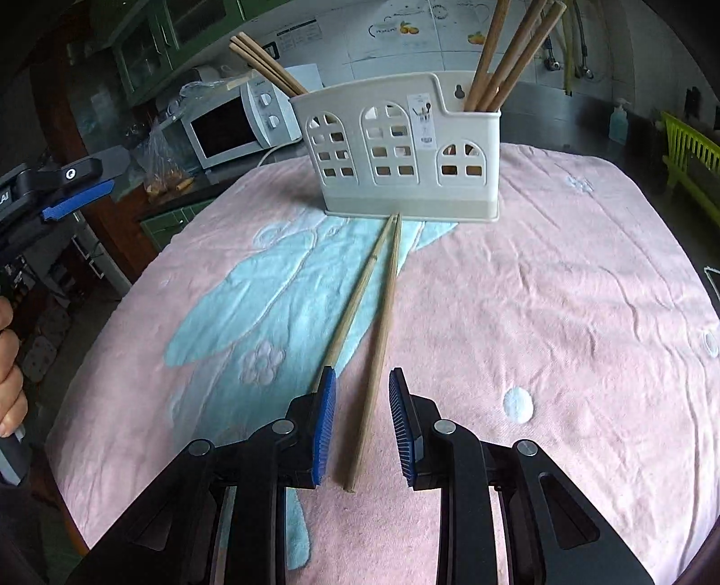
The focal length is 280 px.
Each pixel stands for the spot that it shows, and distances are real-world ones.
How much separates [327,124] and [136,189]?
1.22 metres

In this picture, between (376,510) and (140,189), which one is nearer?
(376,510)

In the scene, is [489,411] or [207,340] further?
[207,340]

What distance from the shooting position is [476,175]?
20.8 centimetres

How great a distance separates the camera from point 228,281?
26.5 cm

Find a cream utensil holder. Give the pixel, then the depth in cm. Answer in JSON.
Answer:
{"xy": [405, 149], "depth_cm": 21.1}

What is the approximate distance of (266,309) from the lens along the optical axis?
226mm

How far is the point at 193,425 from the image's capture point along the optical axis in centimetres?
16.4

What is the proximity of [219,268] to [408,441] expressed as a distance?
0.29m

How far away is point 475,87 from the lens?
0.15 meters

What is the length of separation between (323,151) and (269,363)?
0.21 meters

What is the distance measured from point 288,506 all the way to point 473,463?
4.45 inches

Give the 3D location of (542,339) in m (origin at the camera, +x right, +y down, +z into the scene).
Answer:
(0.117, 0.021, 0.149)

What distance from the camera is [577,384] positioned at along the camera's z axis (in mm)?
122

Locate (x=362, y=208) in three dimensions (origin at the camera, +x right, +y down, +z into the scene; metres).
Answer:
(0.004, -0.103, 0.280)

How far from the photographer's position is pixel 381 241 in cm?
24.3

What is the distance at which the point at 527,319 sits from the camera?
0.16m

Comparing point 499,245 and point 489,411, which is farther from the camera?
point 499,245
